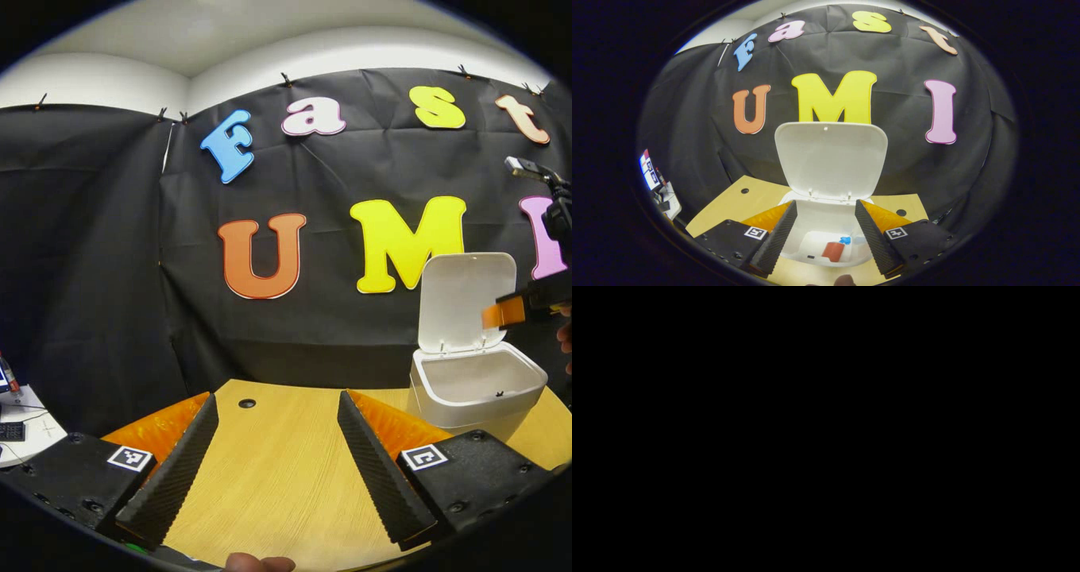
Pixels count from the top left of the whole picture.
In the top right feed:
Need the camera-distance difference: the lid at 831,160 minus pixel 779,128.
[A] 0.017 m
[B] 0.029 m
B
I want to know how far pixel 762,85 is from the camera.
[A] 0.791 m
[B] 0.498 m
B
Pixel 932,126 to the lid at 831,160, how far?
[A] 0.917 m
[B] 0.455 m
B
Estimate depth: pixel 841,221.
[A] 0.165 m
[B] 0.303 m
B
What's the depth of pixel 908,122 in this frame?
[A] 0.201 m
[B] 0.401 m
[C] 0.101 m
B
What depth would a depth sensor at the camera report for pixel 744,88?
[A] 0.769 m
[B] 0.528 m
B
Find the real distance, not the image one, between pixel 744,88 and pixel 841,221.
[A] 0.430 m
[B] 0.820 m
B
